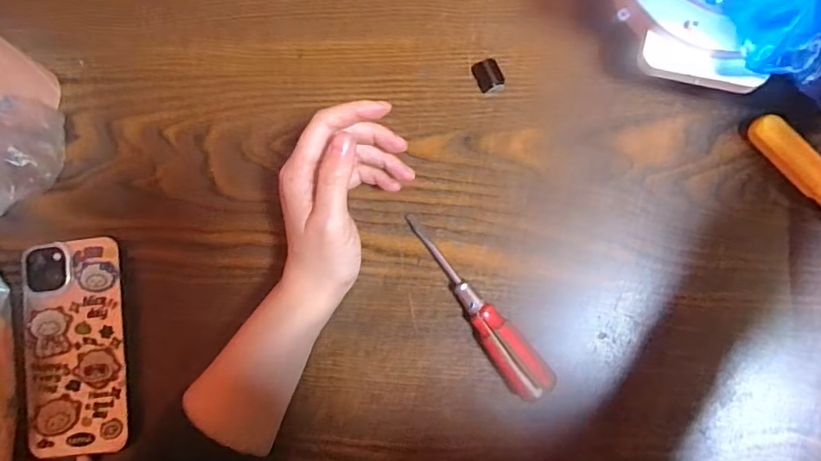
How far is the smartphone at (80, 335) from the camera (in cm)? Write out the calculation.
Edge pixels: (70, 240), (79, 454)
Real size parallel to the image plane ≈ 15.1 cm
Size in pixels = √((79 − 70)² + (454 − 240)²) = 214 px
Focal length ≈ 530 px
Depth = focal length × real size / size in pixels = 530 × 15.1 / 214 = 37.4 cm
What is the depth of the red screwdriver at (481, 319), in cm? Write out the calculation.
Edge pixels: (404, 217), (546, 393)
Real size parallel to the image plane ≈ 14.9 cm
Size in pixels = √((546 − 404)² + (393 − 217)²) = 226 px
Depth = focal length × real size / size in pixels = 530 × 14.9 / 226 = 34.9 cm
